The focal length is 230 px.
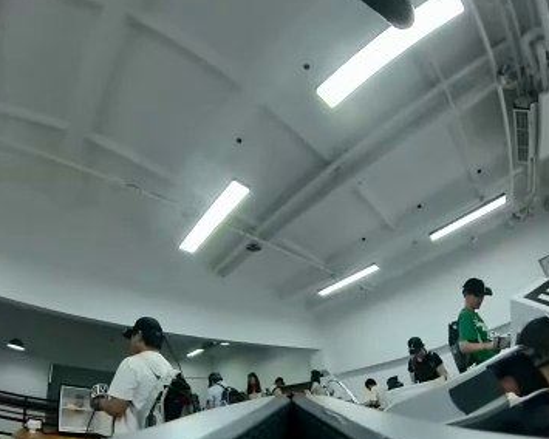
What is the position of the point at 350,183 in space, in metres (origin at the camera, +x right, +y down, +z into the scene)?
(0.951, -0.485, 2.959)

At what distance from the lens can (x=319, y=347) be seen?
4.780 metres

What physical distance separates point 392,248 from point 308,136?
8.655ft

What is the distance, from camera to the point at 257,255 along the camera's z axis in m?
4.033

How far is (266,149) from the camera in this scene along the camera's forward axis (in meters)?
2.821

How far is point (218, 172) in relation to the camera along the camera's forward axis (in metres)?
2.987

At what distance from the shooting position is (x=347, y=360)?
166.56 inches

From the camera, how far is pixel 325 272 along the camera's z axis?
4441 mm

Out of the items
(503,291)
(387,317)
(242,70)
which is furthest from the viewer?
(387,317)

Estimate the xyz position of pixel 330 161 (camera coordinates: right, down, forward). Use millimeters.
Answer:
(682, -739, 2946)

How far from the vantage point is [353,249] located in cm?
420.2

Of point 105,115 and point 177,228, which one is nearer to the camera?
point 105,115

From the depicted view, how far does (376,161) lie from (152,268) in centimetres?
345.0

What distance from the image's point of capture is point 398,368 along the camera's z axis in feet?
11.476

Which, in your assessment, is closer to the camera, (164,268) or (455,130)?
(455,130)

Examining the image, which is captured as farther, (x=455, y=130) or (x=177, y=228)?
(x=177, y=228)

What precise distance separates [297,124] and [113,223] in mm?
2970

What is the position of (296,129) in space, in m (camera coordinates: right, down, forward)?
(0.232, -1.016, 2.645)

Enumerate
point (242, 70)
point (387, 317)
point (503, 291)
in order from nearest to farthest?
point (242, 70) → point (503, 291) → point (387, 317)

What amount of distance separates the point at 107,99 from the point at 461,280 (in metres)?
5.882

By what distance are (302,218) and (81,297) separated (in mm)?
3289

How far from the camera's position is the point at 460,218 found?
292.7 cm

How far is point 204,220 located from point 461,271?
4.507 m
